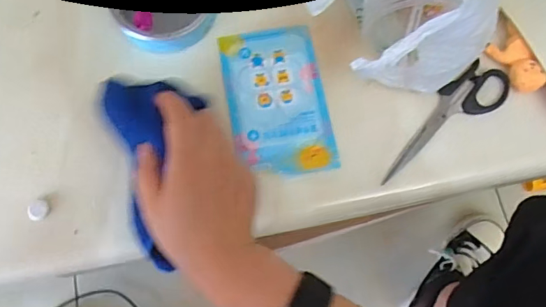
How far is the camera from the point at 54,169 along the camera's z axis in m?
0.409

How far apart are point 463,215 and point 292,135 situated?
563mm

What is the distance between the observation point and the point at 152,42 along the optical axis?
17.41 inches

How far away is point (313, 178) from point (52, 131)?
0.783ft

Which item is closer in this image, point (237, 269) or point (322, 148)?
point (237, 269)

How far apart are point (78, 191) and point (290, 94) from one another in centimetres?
20.7

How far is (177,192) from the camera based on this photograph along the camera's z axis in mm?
329

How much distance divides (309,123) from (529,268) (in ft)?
0.889

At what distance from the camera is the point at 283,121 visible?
42.3 cm

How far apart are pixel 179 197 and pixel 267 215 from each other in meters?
0.100

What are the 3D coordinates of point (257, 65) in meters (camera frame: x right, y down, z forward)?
(-0.015, -0.083, 0.439)

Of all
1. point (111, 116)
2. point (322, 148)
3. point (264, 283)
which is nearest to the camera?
point (264, 283)

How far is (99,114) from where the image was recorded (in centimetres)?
37.8

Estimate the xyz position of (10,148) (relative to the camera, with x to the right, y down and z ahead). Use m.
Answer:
(-0.233, -0.004, 0.415)

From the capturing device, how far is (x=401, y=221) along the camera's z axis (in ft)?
2.670

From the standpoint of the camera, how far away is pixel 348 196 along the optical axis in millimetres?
411

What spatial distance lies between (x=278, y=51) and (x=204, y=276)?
22.5 centimetres

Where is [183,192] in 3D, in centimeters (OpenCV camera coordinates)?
(-6.3, 2.8, 32.9)

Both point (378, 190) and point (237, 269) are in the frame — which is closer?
point (237, 269)

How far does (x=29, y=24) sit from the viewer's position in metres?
0.446

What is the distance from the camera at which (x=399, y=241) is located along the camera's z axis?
31.98 inches

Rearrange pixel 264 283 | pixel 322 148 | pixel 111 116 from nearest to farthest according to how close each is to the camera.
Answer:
1. pixel 264 283
2. pixel 111 116
3. pixel 322 148

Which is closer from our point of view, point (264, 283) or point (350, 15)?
point (264, 283)
